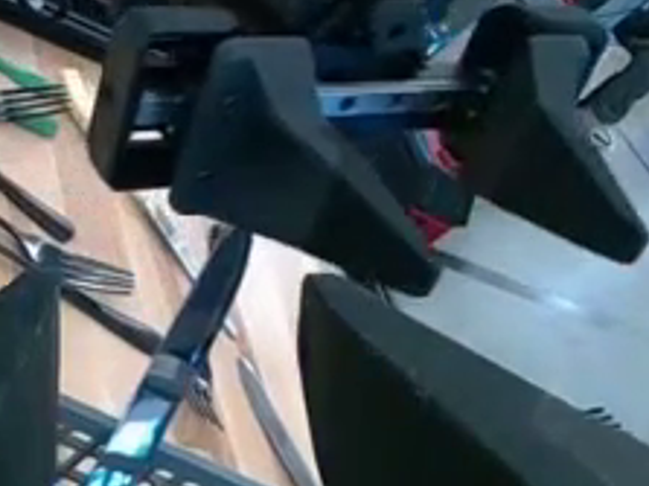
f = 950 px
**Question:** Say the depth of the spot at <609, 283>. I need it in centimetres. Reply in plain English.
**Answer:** Seen from the camera, the spot at <609, 283> lies at a depth of 382.3 cm.

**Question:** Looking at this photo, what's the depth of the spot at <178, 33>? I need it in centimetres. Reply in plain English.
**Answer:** The spot at <178, 33> has a depth from the camera of 25.2 cm.

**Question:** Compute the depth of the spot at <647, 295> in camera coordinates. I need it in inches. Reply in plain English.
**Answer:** The camera is separated from the spot at <647, 295> by 158.0 in.

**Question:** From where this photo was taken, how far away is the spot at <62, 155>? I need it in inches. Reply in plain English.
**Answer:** In camera coordinates, the spot at <62, 155> has a depth of 23.3 in.

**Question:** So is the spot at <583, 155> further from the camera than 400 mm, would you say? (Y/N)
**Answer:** N

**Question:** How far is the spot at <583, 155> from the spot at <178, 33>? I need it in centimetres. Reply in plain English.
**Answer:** distance from the spot at <583, 155> to the spot at <178, 33> is roughly 13.6 cm

